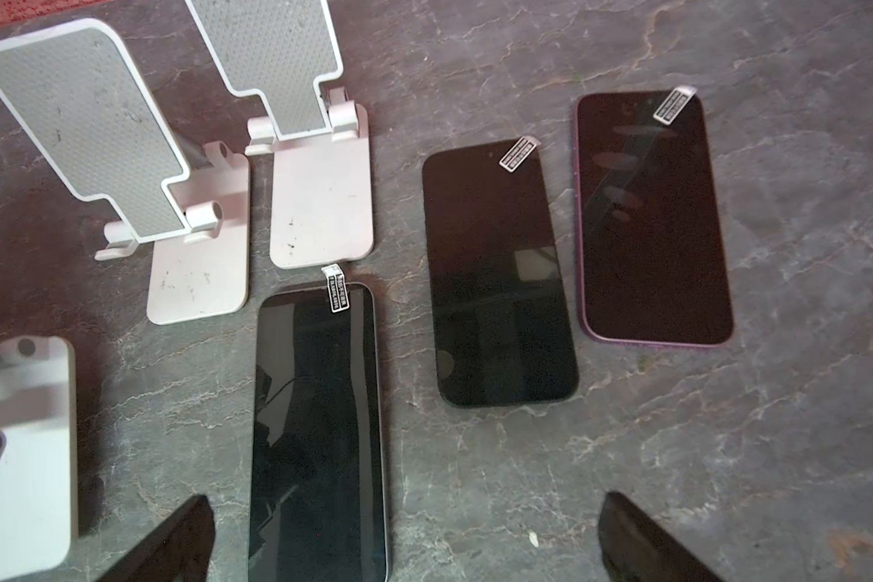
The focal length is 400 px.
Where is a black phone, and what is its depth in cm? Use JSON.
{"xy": [654, 295], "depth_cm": 20.5}
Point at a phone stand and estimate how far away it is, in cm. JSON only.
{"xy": [64, 78], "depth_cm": 17.4}
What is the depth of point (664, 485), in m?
0.184
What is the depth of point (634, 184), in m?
0.224
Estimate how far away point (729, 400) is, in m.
0.192
